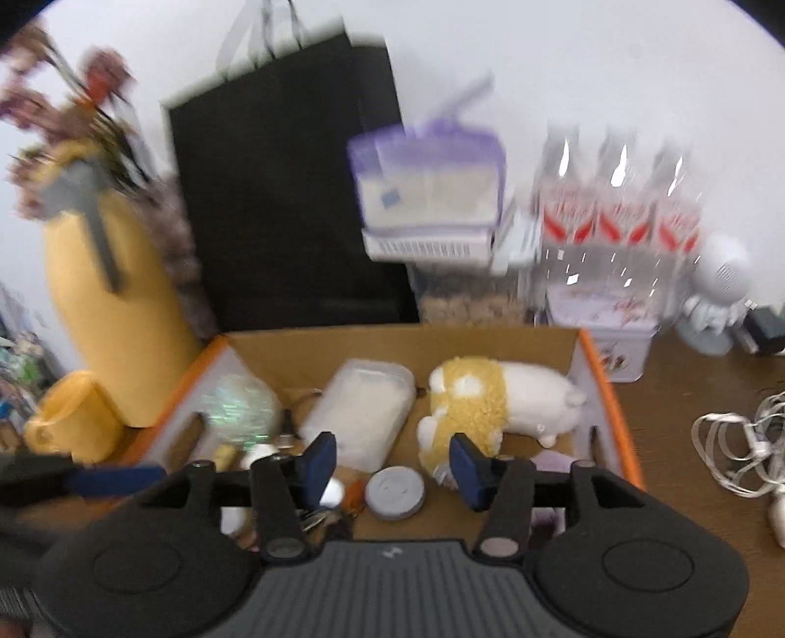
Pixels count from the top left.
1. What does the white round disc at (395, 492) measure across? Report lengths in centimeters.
4.2 cm
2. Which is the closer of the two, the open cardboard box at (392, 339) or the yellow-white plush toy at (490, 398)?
the yellow-white plush toy
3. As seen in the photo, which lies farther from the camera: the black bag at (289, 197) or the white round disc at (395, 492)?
the black bag
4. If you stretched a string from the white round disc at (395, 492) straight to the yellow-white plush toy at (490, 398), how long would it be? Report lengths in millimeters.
91 mm
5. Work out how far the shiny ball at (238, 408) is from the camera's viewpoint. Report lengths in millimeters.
269 mm
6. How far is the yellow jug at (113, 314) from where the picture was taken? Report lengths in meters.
0.265 m
